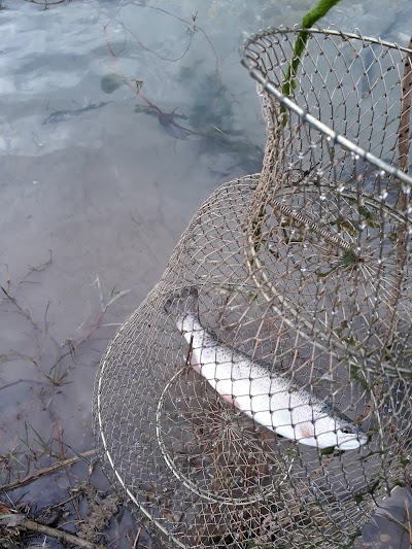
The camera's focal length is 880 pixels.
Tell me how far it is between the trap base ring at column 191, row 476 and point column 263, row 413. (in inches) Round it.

Approx. 8 inches.

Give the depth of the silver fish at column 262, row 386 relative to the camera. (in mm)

Approx. 1192 millimetres.

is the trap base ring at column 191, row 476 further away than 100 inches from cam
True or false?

False.

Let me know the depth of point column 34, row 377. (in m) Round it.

Approx. 1.42 metres.

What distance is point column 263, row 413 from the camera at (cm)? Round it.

Approx. 115 centimetres.

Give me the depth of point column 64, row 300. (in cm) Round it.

Approx. 152 centimetres.

